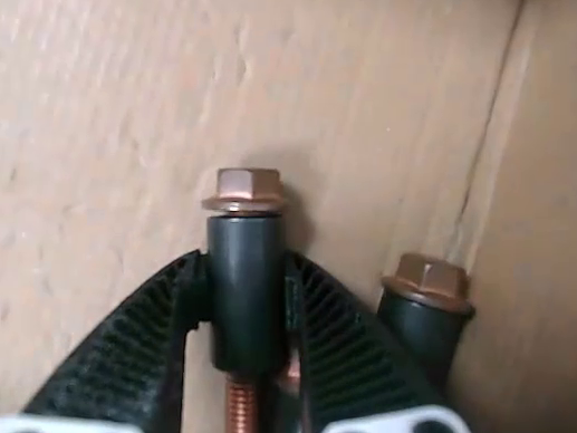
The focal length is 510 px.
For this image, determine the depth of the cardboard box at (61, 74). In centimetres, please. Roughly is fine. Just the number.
12
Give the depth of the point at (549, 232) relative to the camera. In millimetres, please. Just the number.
107
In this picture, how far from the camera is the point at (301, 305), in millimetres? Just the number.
108
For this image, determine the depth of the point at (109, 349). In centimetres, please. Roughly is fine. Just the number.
10
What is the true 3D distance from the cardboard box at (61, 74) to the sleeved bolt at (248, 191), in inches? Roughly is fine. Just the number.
2
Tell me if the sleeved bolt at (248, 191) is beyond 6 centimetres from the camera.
Yes.
